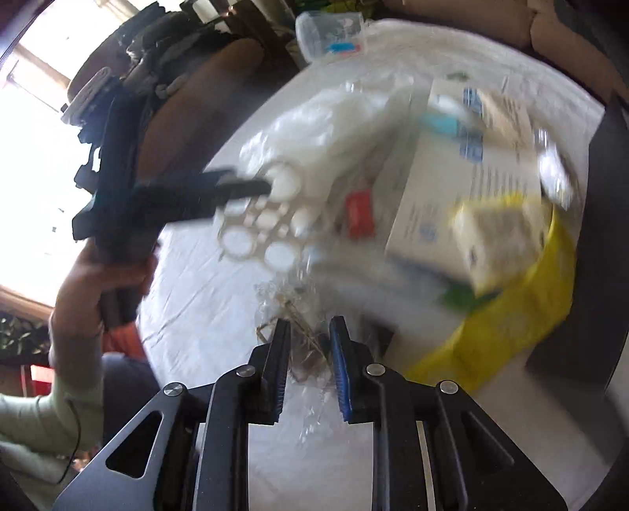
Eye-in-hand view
Tell me how far into the scene the spot at x=246, y=102 sits, measured from the camera.
[a] 68.5 centimetres [b] 109.7 centimetres
a
Please determine how far apart the spot at x=421, y=313 and the spot at x=500, y=361 are.
[a] 7.3 centimetres [b] 3.8 centimetres
a
How much farther from the viewer is the spot at x=350, y=464 than the spot at x=222, y=420?
[a] 6.5 centimetres [b] 16.6 centimetres [c] 10.4 centimetres [d] 26.4 centimetres
c
Any idea how far the spot at x=391, y=385 is from the spot at x=246, y=102?
[a] 162.0 centimetres [b] 88.9 centimetres
b
Could you estimate how far the spot at x=421, y=313 is from the camera?
[a] 31.3 centimetres [b] 8.3 centimetres [c] 16.2 centimetres [d] 4.3 centimetres
c
Say how far the spot at x=357, y=287 is from the spot at x=222, y=420.
[a] 14.3 centimetres [b] 49.5 centimetres [c] 7.7 centimetres [d] 26.6 centimetres
a
